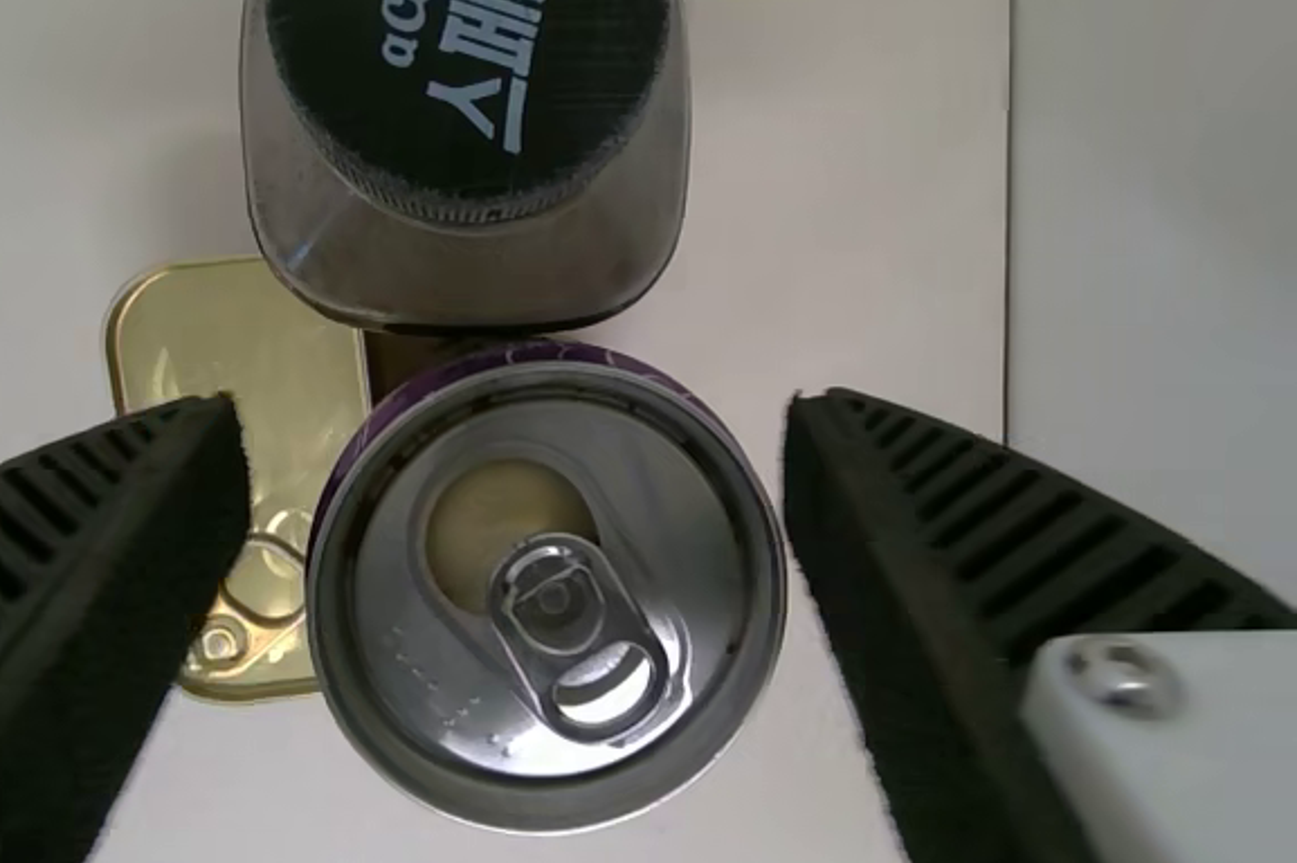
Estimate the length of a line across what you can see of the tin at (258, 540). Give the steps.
Actual size ≈ 9.9 cm
Edges: (221, 259), (280, 696)
Size in the image = sqrt((280 - 221)^2 + (696 - 259)^2) = 441 px
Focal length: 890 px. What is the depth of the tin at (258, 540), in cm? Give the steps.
Depth = focal length * actual size / size in the image = 890 * 9.9 / 441 = 20.0 cm
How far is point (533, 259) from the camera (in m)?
0.114
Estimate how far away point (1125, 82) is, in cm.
22.1
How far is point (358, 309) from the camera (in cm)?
12.5
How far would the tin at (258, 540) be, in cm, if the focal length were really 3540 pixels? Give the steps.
Depth = focal length * actual size / size in the image = 3540 * 9.9 / 441 = 79.5 cm
